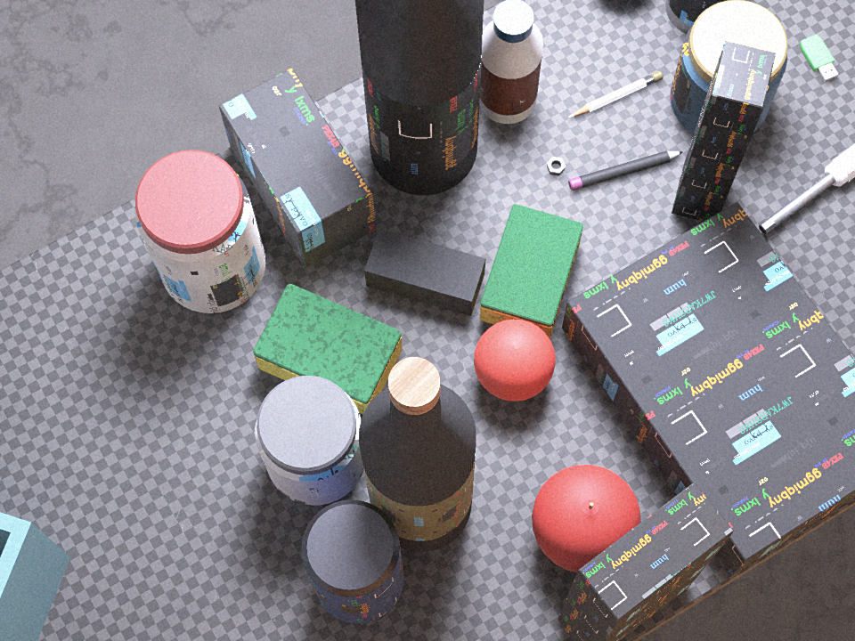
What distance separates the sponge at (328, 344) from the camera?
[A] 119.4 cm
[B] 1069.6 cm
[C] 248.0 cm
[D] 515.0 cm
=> A
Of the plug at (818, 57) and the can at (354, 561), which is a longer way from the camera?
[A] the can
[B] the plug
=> B
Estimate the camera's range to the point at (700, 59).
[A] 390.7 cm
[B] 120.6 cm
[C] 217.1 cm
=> B
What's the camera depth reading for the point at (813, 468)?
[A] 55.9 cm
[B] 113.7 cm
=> B
